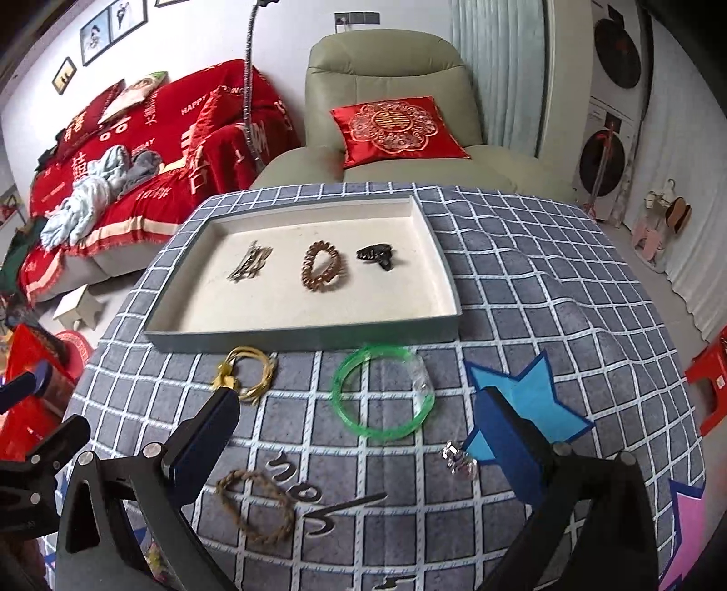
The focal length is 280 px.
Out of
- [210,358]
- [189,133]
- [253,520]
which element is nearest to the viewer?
[253,520]

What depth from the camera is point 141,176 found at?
1004 millimetres

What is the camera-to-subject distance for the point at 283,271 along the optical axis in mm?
297

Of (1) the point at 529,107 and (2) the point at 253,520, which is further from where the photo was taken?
(1) the point at 529,107

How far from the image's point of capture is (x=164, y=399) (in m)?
0.202

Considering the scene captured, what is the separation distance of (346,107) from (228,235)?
2.870 feet

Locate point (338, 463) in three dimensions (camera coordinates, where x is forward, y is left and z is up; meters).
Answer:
(0.169, 0.012, -0.103)

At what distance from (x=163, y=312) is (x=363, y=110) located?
3.182ft

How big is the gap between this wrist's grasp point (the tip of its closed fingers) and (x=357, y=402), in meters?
0.077

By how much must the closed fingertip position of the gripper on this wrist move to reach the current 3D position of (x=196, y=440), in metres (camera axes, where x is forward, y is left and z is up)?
(-0.059, 0.050, -0.004)

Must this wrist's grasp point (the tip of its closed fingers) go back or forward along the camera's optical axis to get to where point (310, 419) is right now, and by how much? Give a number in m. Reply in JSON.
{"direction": "forward", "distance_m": 0.062}

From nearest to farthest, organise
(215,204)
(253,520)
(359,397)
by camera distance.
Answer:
(253,520) → (359,397) → (215,204)

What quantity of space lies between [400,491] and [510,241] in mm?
322

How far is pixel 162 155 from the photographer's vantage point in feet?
3.613

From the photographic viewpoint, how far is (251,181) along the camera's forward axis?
80.1cm

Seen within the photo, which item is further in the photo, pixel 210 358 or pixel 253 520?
pixel 210 358

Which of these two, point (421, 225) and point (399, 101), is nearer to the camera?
point (421, 225)

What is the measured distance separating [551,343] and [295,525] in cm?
26.1

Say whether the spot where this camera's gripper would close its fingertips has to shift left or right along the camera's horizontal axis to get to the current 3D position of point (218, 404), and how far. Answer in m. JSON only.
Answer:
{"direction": "left", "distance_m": 0.051}

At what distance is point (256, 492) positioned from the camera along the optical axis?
15.4 centimetres

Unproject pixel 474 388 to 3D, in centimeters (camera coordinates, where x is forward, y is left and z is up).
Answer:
(19.8, -9.2, -6.0)

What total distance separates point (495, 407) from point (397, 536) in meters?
0.118

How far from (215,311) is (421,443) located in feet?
0.759

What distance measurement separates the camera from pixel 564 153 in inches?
33.11

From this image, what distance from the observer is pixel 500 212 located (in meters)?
0.373

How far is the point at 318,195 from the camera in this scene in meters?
0.435

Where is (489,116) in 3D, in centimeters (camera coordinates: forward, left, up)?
(94.4, -61.3, 89.3)
